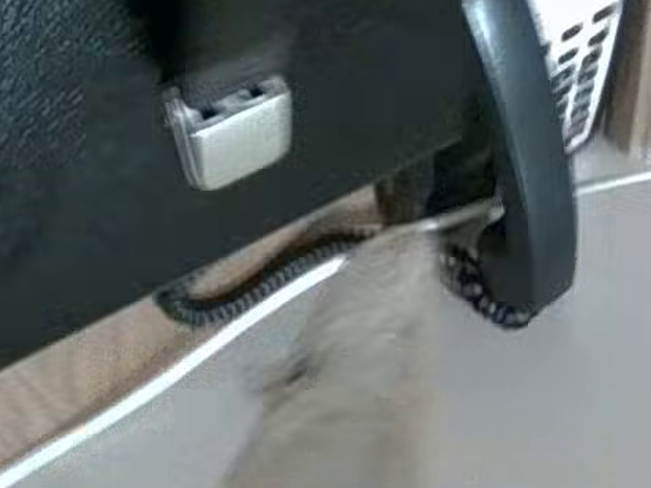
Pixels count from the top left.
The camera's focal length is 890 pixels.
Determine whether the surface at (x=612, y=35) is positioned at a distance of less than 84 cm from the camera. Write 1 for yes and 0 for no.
1

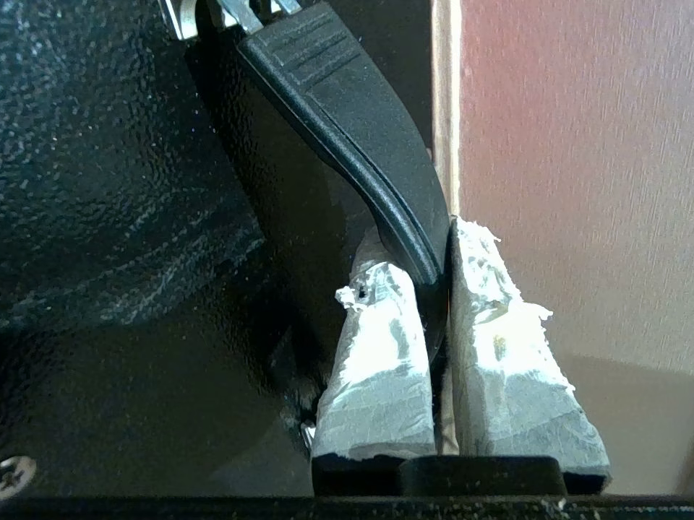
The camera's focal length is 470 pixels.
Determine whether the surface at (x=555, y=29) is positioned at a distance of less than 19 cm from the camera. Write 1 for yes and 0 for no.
0

